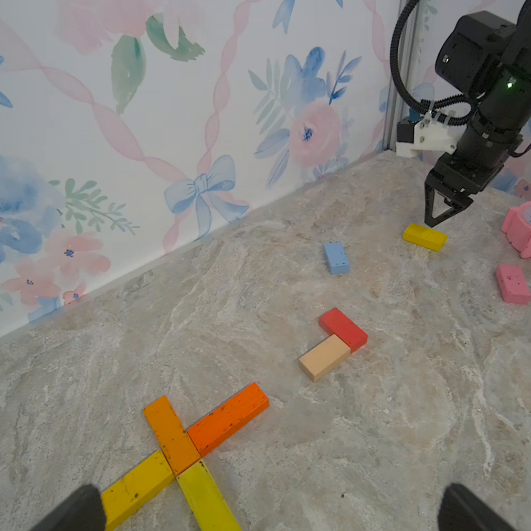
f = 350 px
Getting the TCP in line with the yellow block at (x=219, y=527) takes 47 mm to the left and 219 mm down.
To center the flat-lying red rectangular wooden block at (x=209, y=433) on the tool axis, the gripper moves 68 mm to the left and 197 mm down.
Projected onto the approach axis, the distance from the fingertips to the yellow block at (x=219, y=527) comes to 128 mm.
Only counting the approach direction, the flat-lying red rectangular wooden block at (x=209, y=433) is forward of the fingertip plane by 206 mm.
